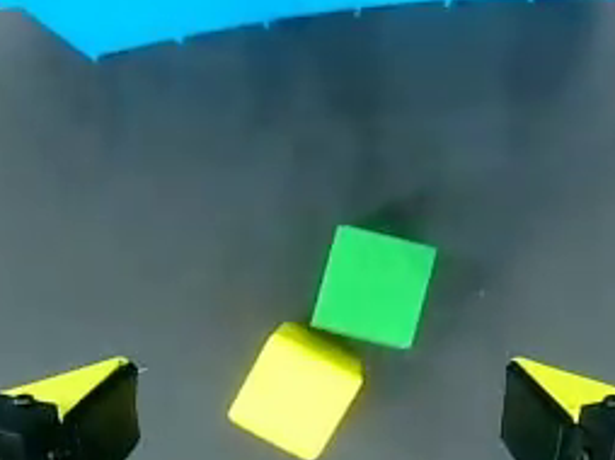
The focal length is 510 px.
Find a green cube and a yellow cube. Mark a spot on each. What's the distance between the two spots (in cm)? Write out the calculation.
Green cube: pixel (374, 291), depth ≈ 14.0 cm
Yellow cube: pixel (299, 393), depth ≈ 13.6 cm
Offset across the image ≈ 3.6 cm
Depth offset = 14.0 - 13.6 = 0.4 cm
Straight-line distance = √(offset across the image² + depth offset²) = √(3.6² + 0.4²) = 3.6 cm
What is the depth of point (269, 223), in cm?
17.2
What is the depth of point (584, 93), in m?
0.17
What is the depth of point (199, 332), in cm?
16.8
